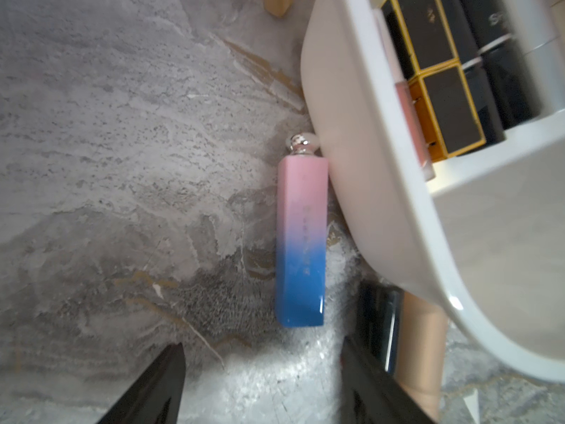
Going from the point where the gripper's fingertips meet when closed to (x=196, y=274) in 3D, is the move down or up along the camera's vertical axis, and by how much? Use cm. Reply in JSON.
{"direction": "up", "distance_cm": 2.5}

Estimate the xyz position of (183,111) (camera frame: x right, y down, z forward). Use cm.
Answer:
(-4.7, -4.4, 10.9)

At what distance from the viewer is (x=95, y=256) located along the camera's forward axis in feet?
0.323

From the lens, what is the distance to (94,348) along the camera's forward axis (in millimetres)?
97

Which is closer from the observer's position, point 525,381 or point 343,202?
point 343,202

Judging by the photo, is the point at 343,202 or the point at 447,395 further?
the point at 447,395

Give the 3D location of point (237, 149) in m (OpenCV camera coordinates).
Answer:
(-0.022, -0.029, 0.115)

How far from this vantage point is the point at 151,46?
0.107m

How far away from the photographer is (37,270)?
93 millimetres

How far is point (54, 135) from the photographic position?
96 millimetres

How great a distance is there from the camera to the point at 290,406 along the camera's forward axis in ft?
0.382

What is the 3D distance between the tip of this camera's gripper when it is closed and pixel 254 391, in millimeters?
35

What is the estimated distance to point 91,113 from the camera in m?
0.100

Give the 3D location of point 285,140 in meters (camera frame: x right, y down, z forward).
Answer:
(0.001, -0.033, 0.121)

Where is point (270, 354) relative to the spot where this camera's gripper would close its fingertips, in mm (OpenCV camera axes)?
(2, 13, 21)

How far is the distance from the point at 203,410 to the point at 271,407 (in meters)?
0.032

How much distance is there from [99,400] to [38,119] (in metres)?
0.119

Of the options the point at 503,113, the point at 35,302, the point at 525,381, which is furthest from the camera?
the point at 525,381

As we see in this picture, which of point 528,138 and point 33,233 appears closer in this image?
point 33,233

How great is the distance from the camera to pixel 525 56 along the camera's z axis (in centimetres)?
12.1

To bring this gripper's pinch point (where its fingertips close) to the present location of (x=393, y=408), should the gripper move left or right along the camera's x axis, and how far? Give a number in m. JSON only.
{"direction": "right", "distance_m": 0.037}

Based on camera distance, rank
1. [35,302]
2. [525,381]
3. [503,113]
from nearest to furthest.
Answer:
[35,302] < [503,113] < [525,381]

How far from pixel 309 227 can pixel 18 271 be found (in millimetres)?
125

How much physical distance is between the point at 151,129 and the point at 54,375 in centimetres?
10.9

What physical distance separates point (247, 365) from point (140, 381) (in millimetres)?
56

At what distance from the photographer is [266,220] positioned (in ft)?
0.384

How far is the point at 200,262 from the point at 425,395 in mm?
118
